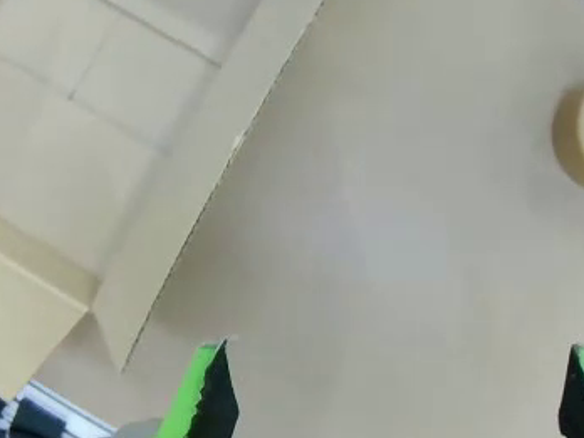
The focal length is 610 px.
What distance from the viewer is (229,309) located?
53.2 cm

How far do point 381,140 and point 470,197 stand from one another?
0.329ft

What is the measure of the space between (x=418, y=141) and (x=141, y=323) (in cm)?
32.9

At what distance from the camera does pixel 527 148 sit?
55.8 centimetres

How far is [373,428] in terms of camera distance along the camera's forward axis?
54.2cm

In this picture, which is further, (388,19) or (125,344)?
(388,19)

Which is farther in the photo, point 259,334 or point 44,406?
point 44,406

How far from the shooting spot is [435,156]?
55.0 centimetres

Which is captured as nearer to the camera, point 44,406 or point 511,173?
point 511,173

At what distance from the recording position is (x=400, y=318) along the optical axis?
54.5 centimetres

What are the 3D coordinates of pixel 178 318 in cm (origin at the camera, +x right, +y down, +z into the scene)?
(-10.1, 8.7, 52.8)

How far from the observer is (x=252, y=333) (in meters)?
0.534

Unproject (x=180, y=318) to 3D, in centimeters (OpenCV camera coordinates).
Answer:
(-9.9, 8.7, 52.8)

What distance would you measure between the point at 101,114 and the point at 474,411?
44.3 centimetres

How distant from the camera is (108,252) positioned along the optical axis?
522mm

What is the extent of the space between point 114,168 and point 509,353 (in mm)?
405

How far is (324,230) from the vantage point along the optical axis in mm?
540

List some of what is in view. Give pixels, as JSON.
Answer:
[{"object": "box", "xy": [215, 125]}]
